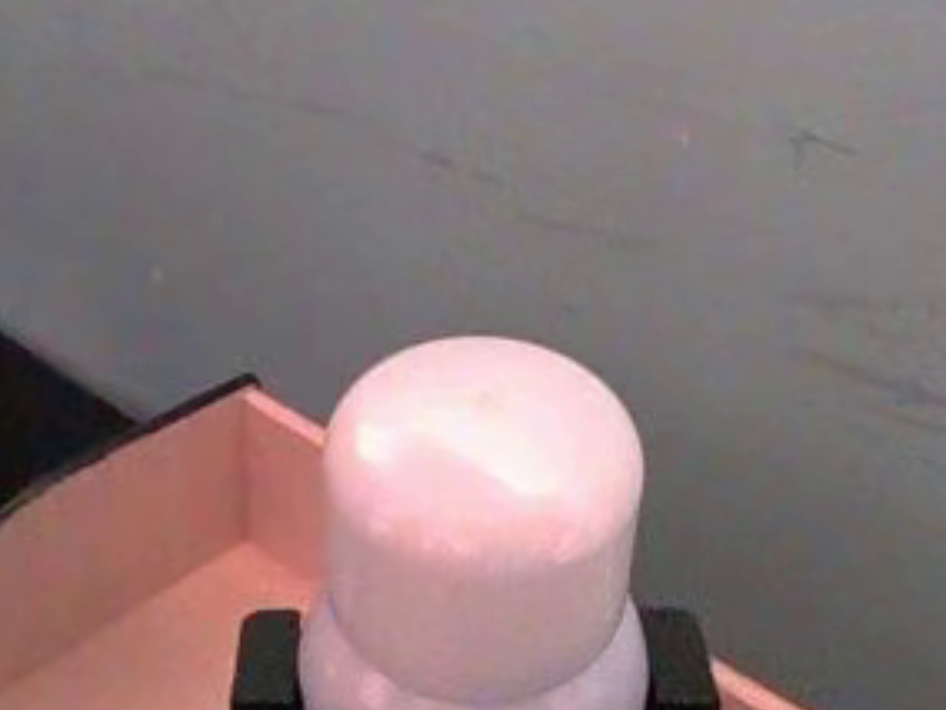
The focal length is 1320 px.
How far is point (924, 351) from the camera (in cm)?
33.0
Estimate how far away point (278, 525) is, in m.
0.38
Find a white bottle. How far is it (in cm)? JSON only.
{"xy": [471, 661], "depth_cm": 13.2}
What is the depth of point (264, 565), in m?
0.39
